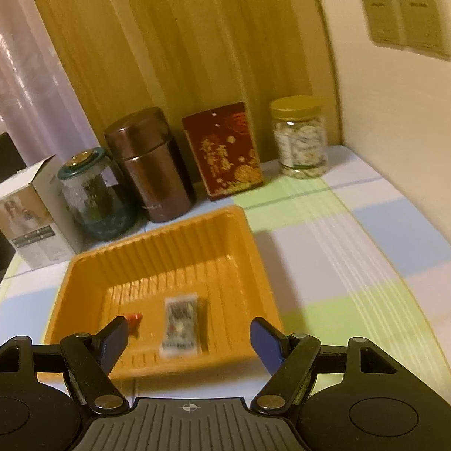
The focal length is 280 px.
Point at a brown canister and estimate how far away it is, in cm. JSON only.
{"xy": [141, 142], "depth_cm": 41.2}
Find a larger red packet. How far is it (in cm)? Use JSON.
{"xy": [217, 134], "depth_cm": 41.3}
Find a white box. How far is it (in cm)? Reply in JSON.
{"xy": [28, 207], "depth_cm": 42.8}
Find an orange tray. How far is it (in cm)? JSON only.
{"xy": [209, 255], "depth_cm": 38.9}
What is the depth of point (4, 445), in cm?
3.5
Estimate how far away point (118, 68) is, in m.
0.399
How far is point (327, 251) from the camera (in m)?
0.338
